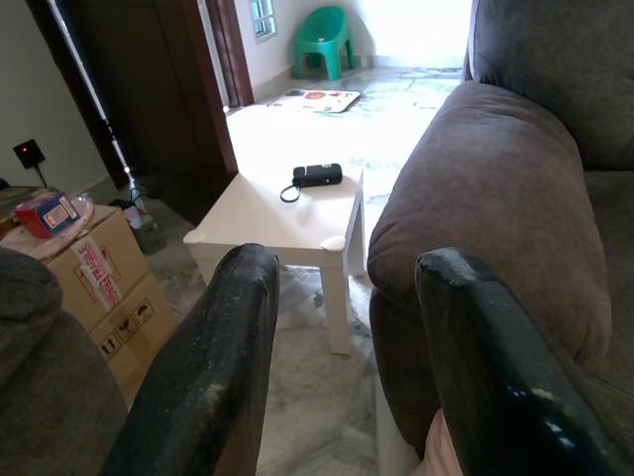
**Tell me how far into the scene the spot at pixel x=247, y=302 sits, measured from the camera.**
Roughly 7.0 cm from the viewpoint.

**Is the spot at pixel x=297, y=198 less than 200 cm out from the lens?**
yes

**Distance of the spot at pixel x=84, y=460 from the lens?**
Estimated at 61.5 cm.

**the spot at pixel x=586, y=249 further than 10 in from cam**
yes

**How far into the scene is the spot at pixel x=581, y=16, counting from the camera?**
The spot at pixel x=581, y=16 sits about 69.8 cm away.

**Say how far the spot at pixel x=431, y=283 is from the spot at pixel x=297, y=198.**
They're about 84.9 cm apart.

